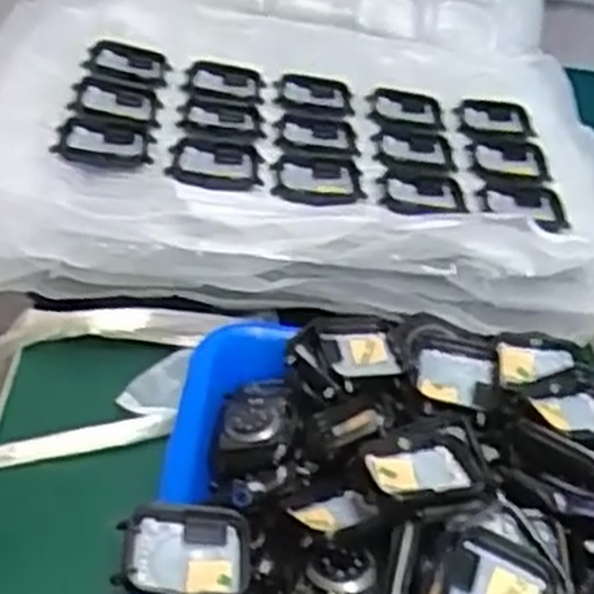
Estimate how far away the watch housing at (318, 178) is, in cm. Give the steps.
Edge pixels: (272, 189), (363, 194)
Actual size ~ 4.9 cm
Apparent size = sqrt((363 - 272)**2 + (194 - 189)**2) = 91 px
Focal length ~ 940 px
Depth = focal length * actual size / apparent size = 940 * 4.9 / 91 = 50.6 cm
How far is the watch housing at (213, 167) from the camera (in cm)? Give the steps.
Edge pixels: (166, 170), (260, 182)
Actual size ~ 5.0 cm
Apparent size = sqrt((260 - 166)**2 + (182 - 170)**2) = 95 px
Depth = focal length * actual size / apparent size = 940 * 5.0 / 95 = 49.5 cm
